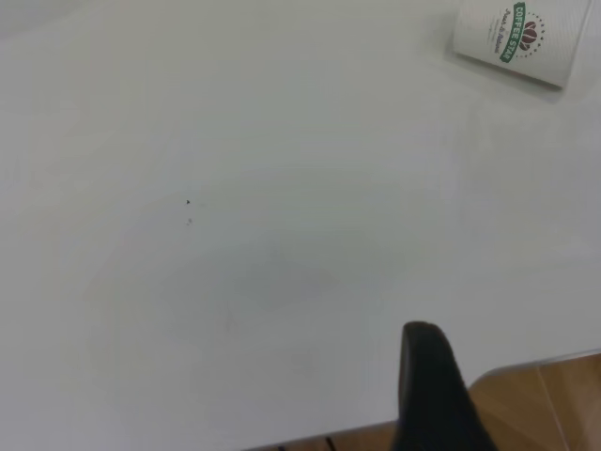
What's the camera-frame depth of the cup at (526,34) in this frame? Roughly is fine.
54 centimetres.
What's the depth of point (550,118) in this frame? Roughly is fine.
58 centimetres.
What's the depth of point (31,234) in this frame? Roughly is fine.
55 centimetres.
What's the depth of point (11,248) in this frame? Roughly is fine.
55 centimetres.
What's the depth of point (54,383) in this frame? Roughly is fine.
49 centimetres.
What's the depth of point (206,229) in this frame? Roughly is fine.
55 centimetres.
